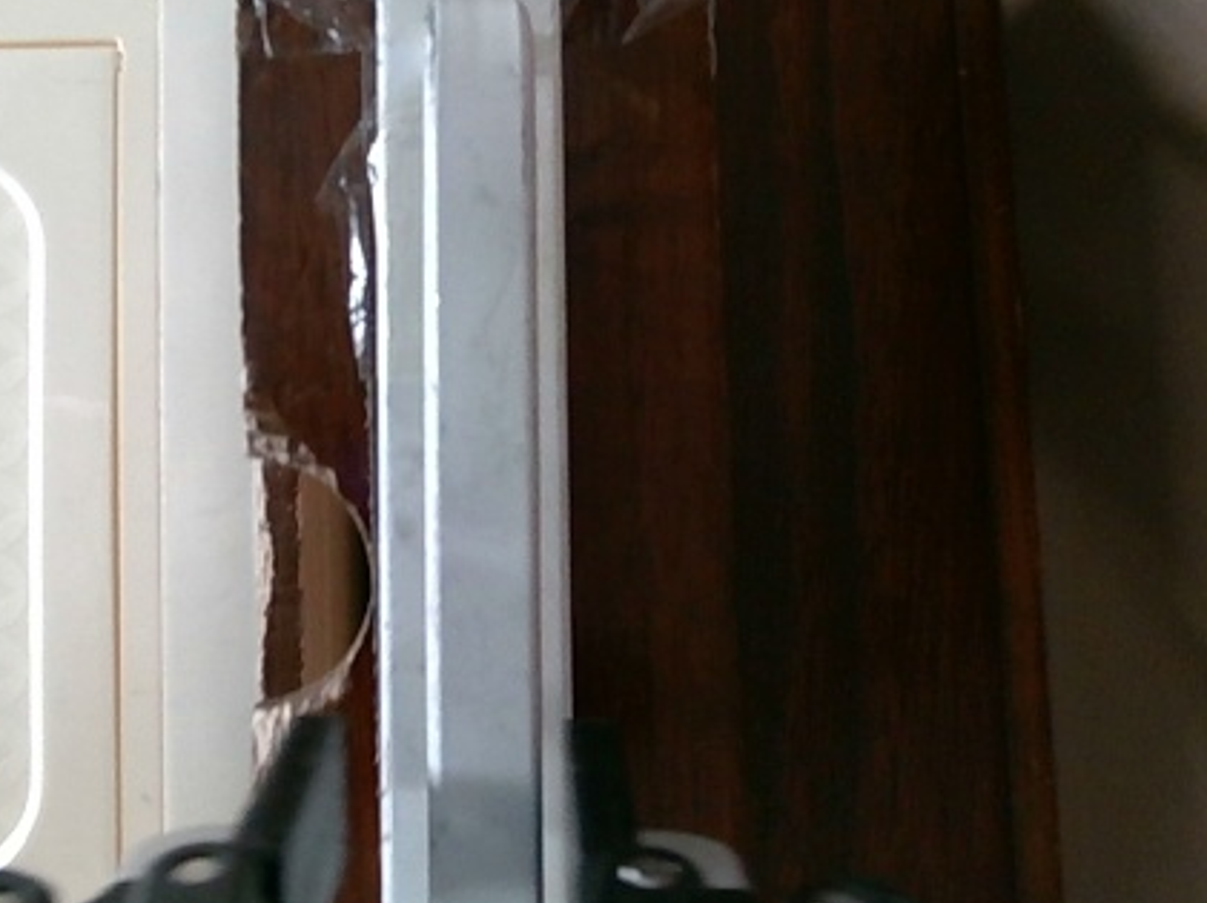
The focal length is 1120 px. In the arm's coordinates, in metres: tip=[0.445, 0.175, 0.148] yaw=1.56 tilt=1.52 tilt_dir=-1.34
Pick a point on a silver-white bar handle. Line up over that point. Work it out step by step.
Silver-white bar handle: pixel (474, 376)
Going straight down, the gripper lands: right of the picture
Gap right in the picture ≈ 0.000 m
Gap up in the picture ≈ 0.055 m
Picture right, in the arm's axes = (cos(yaw), sin(yaw)) = (cos(1.56), sin(1.56)) = (0.011, 1.000)
Picture up, in the arm's axes = (-sin(yaw), cos(yaw)) = (-1.000, 0.011)
Move = gap right × picture right + gap up × picture up = 0.000 × (0.011, 1.000) + 0.055 × (-1.000, 0.011) = (-0.055, 0.001) m
New position = tip + move = (0.445, 0.175) + (-0.055, 0.001) = (0.390, 0.176) m
Distance to move = √((-0.055)² + 0.001²) = 0.055 m
Lined up already (within 0.02 m)? 0.055 ≥ 0.02, so no
